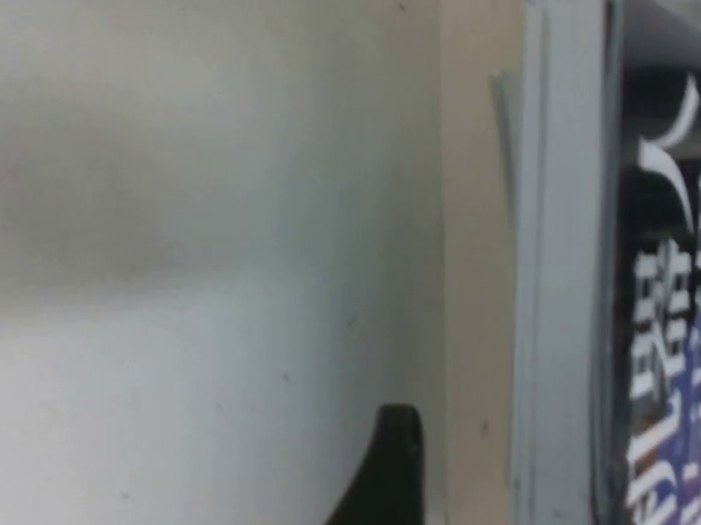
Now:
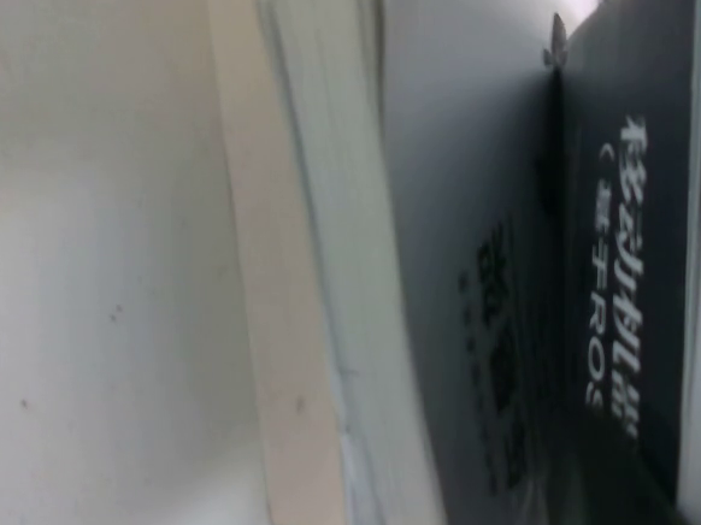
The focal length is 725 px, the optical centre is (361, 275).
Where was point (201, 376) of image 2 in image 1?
[415, 383]
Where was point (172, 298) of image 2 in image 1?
[402, 313]
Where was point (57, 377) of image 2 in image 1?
[318, 357]
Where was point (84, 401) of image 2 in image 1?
[333, 381]
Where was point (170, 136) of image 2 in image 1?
[417, 184]
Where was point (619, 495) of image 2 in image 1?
on the gripper
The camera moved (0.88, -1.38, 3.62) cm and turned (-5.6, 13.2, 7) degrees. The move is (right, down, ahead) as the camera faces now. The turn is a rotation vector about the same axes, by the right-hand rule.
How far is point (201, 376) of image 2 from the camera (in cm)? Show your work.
Same point in image 1: (415, 383)
Lens distortion: small
Corrected for the turn = (415, 383) rotated by (5.6, -13.2, -7) degrees = (256, 315)
Parallax in y = 315 - 376 = -61 px
Pixels from centre = 315 - 275 = 40 px
Depth = (focal length * move down - pixels from centre * move ahead) / parallax = (725 * (-1.38) - 40 * 3.62) / (-61) = (-1000.5 - 144.8) / (-61) = -1145.3 / (-61) = 18.8 cm
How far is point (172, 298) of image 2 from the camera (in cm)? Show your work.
Same point in image 1: (402, 313)
Lens distortion: small
Corrected for the turn = (402, 313) rotated by (5.6, -13.2, -7) degrees = (234, 247)
Parallax in x = 234 - 172 = 62 px
Pixels from centre = 234 - 361 = -127 px
Depth = (focal length * move right - pixels from centre * move ahead) / parallax = (725 * 0.88 - (-127) * 3.62) / 62 = (638 - (-459.74)) / 62 = 1097.74 / 62 = 17.7 cm
